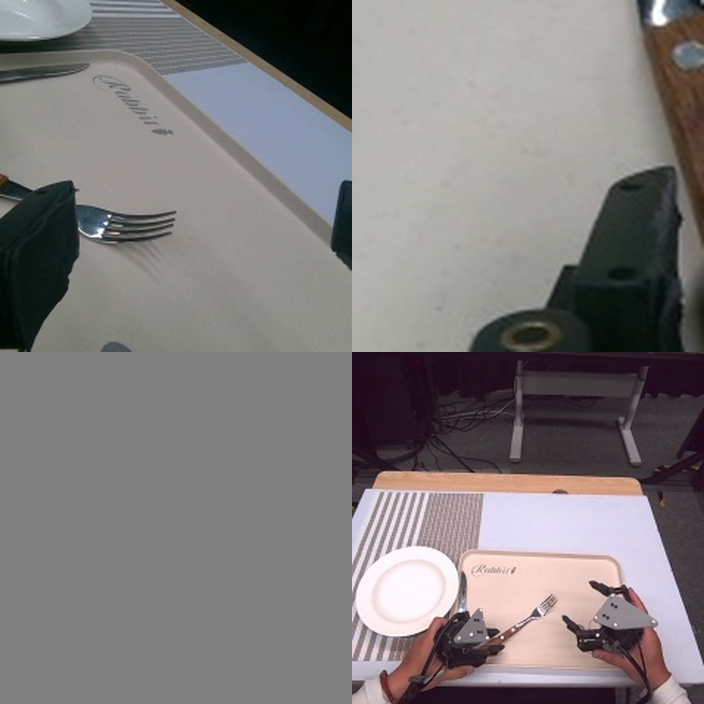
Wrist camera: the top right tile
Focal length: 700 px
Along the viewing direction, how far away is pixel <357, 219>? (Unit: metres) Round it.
0.13 metres.

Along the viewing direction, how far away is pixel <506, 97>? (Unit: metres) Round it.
0.14 metres.

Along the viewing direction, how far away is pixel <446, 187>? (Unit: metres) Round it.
0.13 metres.

